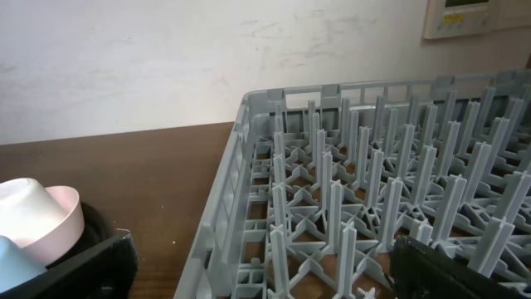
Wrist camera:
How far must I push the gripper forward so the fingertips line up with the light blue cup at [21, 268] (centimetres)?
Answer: Close to 9.4 centimetres.
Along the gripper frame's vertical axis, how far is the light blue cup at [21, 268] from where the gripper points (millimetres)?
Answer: Go 119 millimetres down.
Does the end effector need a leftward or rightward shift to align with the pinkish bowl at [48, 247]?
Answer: Looks like left.
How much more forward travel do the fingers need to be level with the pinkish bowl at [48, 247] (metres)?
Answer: Around 0.144 metres forward.
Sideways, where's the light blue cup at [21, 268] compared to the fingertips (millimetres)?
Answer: Around 210 millimetres to the left.
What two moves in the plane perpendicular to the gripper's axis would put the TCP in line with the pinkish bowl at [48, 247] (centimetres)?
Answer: Move 23.3 centimetres to the left and 14.7 centimetres down.
